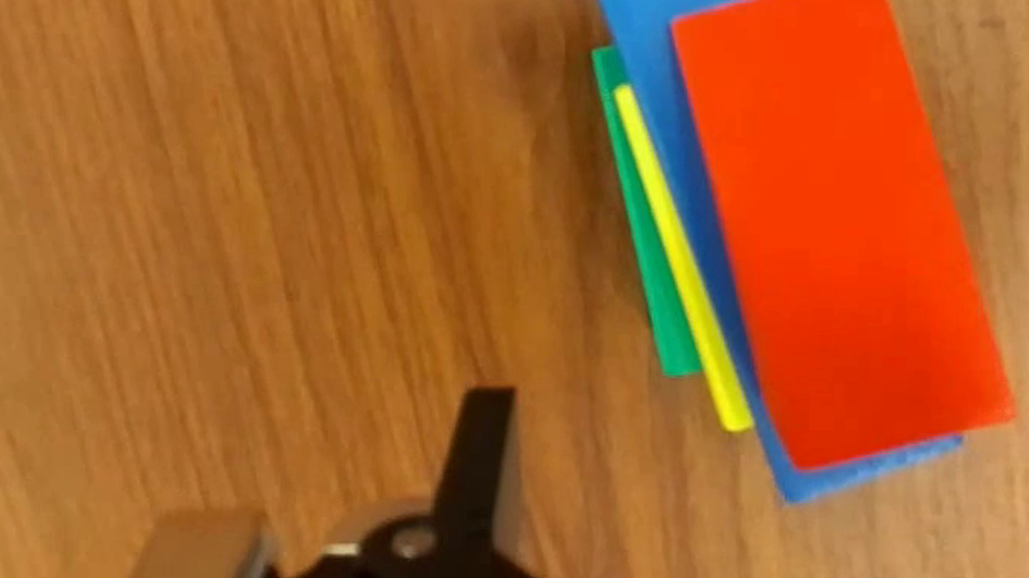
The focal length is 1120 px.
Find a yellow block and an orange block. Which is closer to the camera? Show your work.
Yellow block: at (722, 382), depth ≈ 19.0 cm
Orange block: at (872, 343), depth ≈ 15.1 cm
Depths: 15.1 < 19.0
Closer to the camera: orange block
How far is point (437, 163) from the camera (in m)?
0.23
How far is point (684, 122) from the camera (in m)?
0.16
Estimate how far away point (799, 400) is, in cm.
15.1
